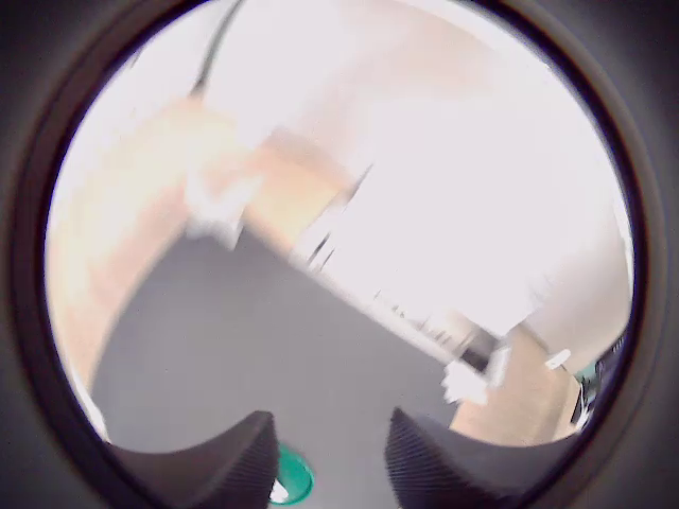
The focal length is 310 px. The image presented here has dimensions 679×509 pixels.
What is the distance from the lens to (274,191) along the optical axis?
14.41 inches

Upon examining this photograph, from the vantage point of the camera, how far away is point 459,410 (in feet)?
0.984

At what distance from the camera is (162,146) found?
13.36 inches

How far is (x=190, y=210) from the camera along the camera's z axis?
0.312m

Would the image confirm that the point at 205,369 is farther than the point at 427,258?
No

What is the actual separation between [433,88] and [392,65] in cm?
5.2

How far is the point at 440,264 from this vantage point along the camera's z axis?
0.388 meters

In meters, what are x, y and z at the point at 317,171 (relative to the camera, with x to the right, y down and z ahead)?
(-0.035, -0.129, 0.407)

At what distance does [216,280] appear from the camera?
0.288 meters

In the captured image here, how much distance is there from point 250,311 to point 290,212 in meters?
0.133

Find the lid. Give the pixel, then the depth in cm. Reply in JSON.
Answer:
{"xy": [293, 477], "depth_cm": 20.5}

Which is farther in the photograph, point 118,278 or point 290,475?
point 118,278

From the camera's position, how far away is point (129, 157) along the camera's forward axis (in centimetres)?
30.8

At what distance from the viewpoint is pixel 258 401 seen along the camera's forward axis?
0.244 metres

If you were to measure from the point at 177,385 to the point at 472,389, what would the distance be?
1.152 feet

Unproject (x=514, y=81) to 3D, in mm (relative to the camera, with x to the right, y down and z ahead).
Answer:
(173, -184, 170)

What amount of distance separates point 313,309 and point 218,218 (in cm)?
15.2

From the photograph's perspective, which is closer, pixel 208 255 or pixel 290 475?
pixel 290 475
